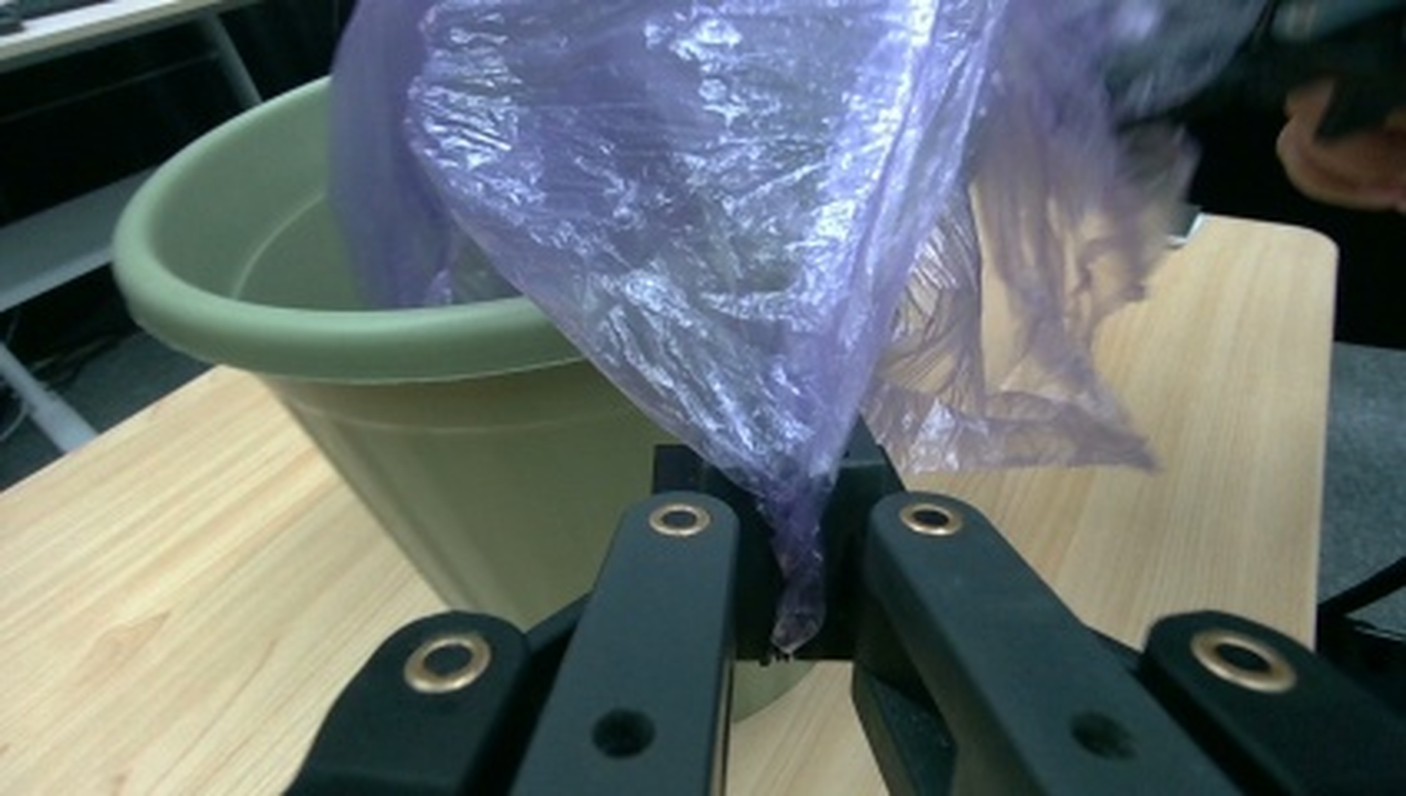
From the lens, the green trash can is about 15.0 centimetres away.
